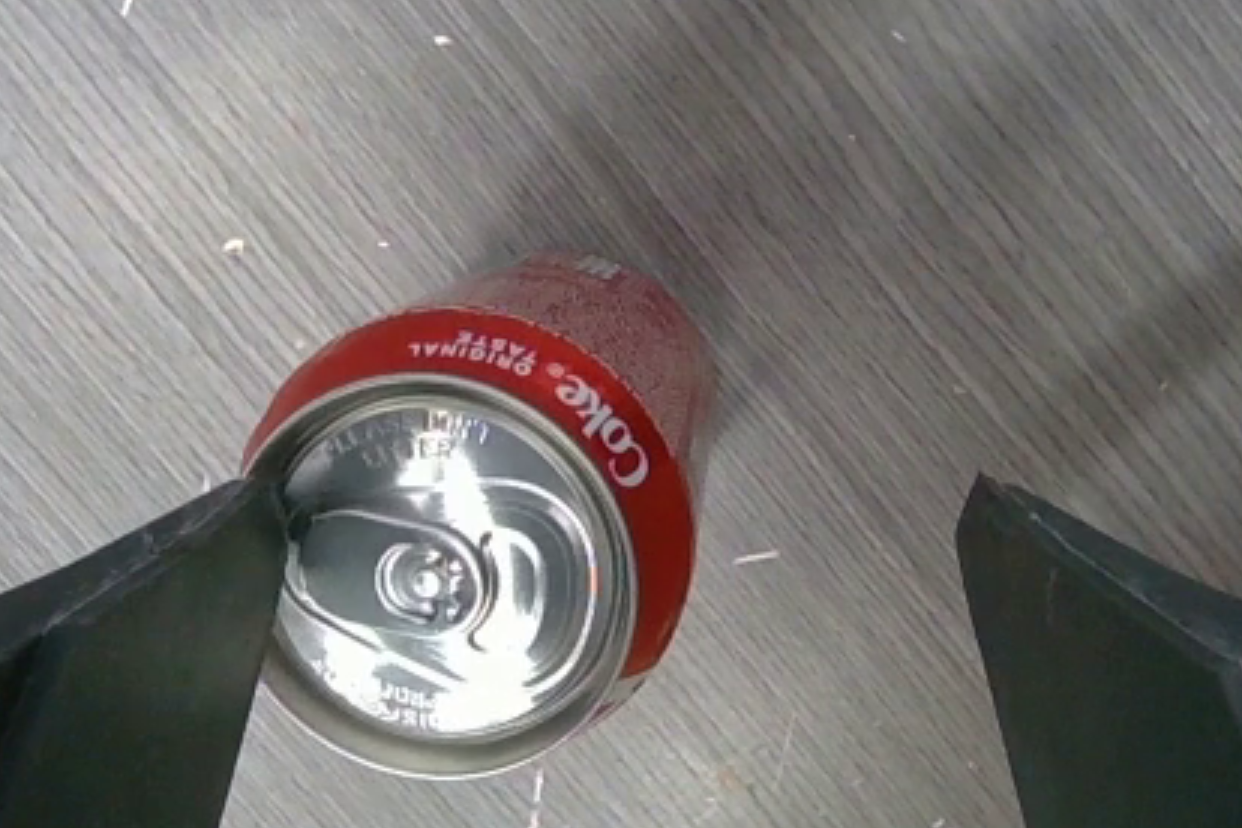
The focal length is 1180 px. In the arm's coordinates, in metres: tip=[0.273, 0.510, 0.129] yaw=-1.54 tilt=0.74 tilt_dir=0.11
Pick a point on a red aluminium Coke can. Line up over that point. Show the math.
Red aluminium Coke can: pixel (487, 457)
Where the gripper would land: (617, 505)
Gap right in the picture ≈ -0.016 m
Gap up in the picture ≈ 0.007 m
Picture right, in the arm's axes = (cos(yaw), sin(yaw)) = (cos(-1.54), sin(-1.54)) = (0.031, -1.000)
Picture up, in the arm's axes = (-sin(yaw), cos(yaw)) = (1.000, 0.031)
Move = gap right × picture right + gap up × picture up = -0.016 × (0.031, -1.000) + 0.007 × (1.000, 0.031) = (0.007, 0.016) m
New position = tip + move = (0.273, 0.510) + (0.007, 0.016) = (0.280, 0.526) m
Distance to move = √(0.007² + 0.016²) = 0.017 m
Lined up before the move (within 0.02 m)? 0.017 < 0.02, so yes
